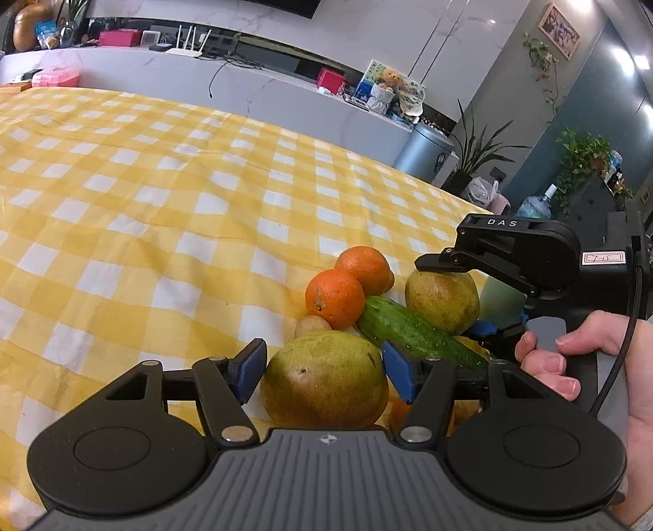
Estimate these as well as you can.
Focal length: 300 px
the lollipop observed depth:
Not found
the spot at pixel x=329, y=290 distance to camera:
206 mm
proximity winner the cucumber vs the spot at pixel x=514, y=394:
The spot at pixel x=514, y=394
